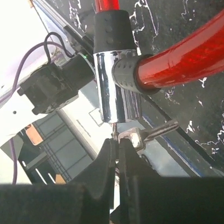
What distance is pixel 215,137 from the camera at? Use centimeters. ~25.9 centimeters.
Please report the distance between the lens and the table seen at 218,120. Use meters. ~0.231 meters.
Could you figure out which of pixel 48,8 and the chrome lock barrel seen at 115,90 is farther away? Pixel 48,8.
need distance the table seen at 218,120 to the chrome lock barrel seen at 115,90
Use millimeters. ~148 millimeters.
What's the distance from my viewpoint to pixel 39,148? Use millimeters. ~2649 millimeters.
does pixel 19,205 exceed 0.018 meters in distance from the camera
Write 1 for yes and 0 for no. 1
